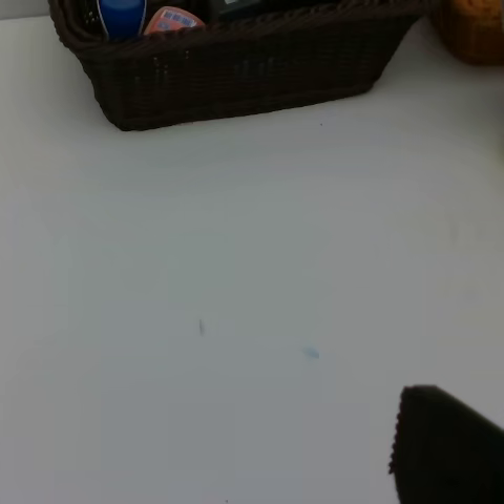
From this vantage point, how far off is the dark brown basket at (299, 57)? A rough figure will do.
Around 0.46m
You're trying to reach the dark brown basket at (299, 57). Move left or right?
Right
